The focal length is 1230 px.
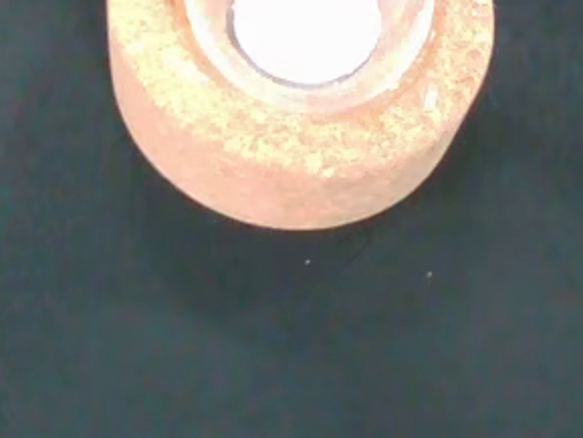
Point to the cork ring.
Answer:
(297, 162)

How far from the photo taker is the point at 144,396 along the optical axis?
0.813 feet

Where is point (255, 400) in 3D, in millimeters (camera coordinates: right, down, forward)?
(-7, 37, 250)

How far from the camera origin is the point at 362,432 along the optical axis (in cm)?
25.0

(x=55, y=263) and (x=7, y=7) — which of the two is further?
(x=7, y=7)

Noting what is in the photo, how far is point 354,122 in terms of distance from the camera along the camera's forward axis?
24.5cm

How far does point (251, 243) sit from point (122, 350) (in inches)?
1.39

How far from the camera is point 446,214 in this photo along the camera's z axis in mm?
271

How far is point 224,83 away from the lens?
0.25 metres

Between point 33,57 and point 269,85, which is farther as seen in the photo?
point 33,57

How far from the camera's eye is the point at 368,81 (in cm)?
25.1

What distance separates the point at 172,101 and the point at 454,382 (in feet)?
0.27

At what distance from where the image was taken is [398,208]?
10.64 inches

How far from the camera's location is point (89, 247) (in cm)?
25.8

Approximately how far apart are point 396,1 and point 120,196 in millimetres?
71

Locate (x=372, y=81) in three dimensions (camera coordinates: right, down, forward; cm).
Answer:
(1.6, -2.8, 25.1)

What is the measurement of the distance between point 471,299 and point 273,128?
0.06 metres
